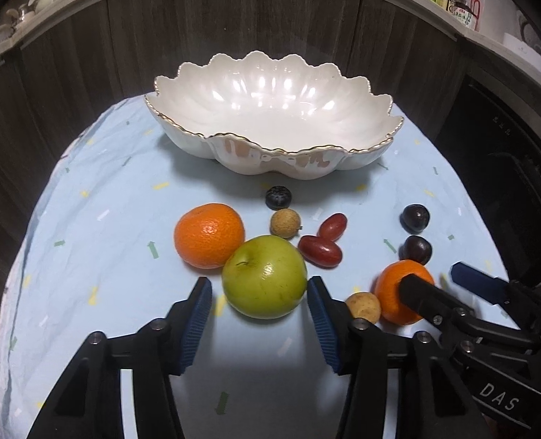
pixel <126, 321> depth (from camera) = 11.5 centimetres
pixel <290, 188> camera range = 20.3 centimetres
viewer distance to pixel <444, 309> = 7.7 centimetres
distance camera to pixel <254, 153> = 14.2 centimetres
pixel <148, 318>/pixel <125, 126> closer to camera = Pixel <148, 318>
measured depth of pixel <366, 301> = 12.2 centimetres
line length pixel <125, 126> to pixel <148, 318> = 27.0 centimetres
